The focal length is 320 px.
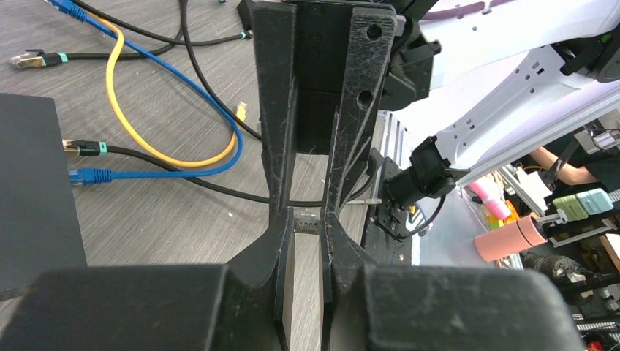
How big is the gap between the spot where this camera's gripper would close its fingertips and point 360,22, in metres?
0.096

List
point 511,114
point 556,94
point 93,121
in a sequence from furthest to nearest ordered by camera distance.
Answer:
point 511,114
point 556,94
point 93,121

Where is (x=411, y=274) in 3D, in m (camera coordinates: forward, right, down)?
(0.034, 0.011, 0.011)

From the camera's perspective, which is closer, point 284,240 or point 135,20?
point 284,240

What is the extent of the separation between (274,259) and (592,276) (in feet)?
13.728

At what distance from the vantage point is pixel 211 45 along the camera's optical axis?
19.68 inches

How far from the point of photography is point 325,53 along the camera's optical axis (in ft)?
0.555

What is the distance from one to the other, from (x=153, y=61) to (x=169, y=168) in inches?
6.46

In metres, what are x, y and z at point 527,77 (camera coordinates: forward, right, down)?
(0.389, 0.271, -0.123)

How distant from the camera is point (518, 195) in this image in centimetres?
132.5

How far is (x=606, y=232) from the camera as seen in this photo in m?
2.949

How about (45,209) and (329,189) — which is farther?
(45,209)

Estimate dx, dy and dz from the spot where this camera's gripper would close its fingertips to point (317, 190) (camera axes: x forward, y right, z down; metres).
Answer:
(0.335, 0.015, 0.004)

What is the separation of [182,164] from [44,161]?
0.120 m

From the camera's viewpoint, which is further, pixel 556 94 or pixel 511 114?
pixel 511 114

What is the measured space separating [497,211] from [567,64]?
2.114ft

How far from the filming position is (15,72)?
0.949 feet

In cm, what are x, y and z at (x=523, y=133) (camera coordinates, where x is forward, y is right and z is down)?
(67.4, 46.1, -9.2)

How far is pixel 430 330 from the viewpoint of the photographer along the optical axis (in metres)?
0.030

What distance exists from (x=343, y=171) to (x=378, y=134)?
1.935 feet

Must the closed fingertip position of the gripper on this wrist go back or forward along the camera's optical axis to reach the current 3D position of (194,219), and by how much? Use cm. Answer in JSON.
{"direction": "forward", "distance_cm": 17.9}

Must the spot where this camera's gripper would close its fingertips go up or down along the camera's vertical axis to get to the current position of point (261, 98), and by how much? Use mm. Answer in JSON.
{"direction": "up", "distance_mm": 59}

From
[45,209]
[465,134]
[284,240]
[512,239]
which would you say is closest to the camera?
[284,240]

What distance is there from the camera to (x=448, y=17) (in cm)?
28.2

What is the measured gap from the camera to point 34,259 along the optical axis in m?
0.211

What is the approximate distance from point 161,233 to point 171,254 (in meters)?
0.022

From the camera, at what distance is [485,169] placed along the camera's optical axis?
0.733 metres
